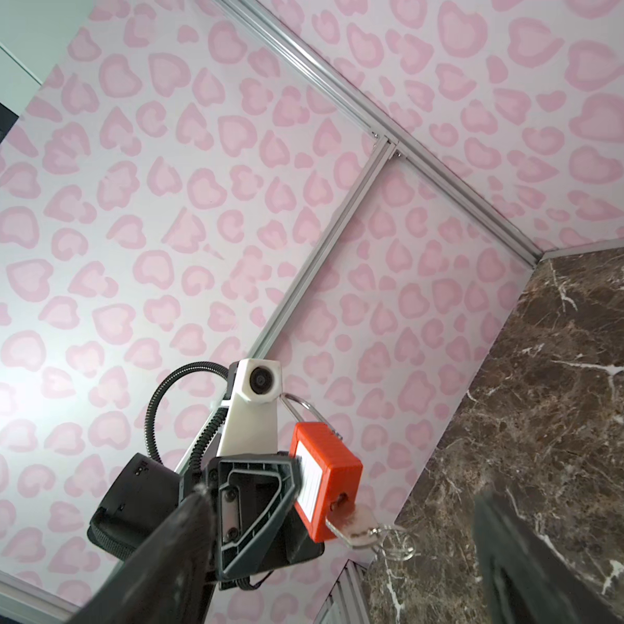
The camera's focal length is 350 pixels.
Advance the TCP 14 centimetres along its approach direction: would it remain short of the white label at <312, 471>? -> no
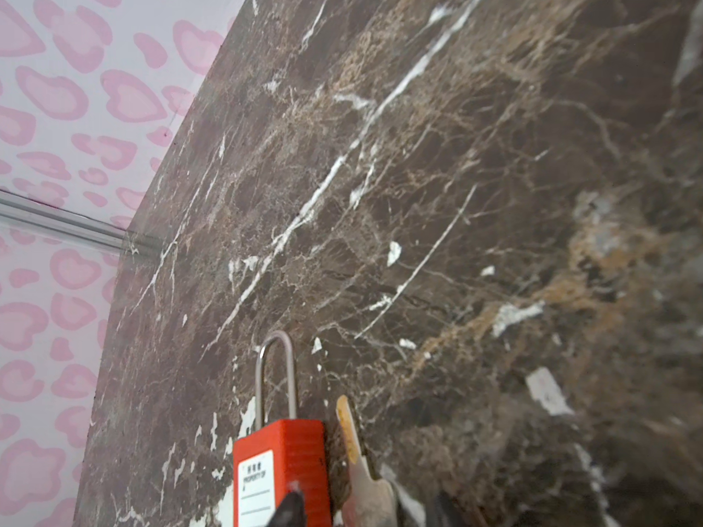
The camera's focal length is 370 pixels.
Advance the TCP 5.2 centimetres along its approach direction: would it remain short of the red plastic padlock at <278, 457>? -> no
